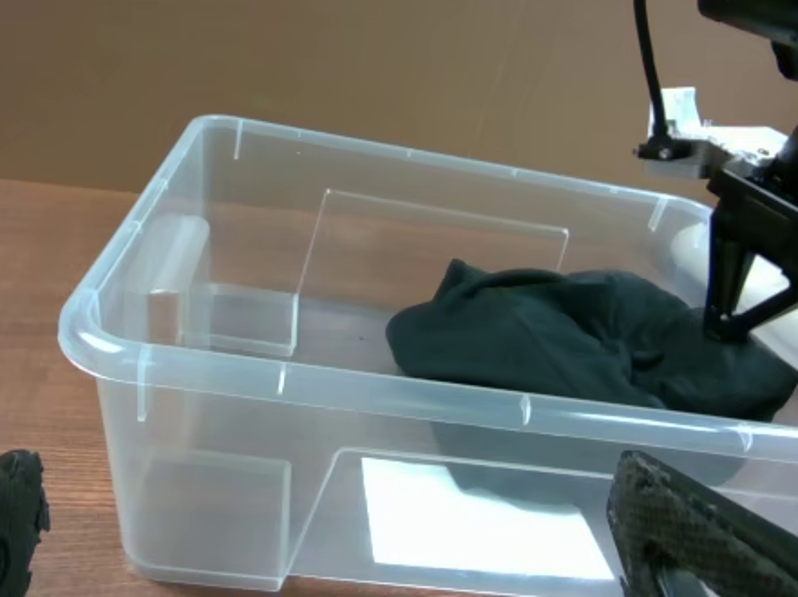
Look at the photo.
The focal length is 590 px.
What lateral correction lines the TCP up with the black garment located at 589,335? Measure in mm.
right 164
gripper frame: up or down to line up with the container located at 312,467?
down
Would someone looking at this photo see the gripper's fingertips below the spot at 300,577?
no
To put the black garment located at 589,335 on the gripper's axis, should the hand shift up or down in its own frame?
down
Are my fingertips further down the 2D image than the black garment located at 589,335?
yes
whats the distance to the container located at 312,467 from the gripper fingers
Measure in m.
0.127
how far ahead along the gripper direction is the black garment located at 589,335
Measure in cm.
24.9
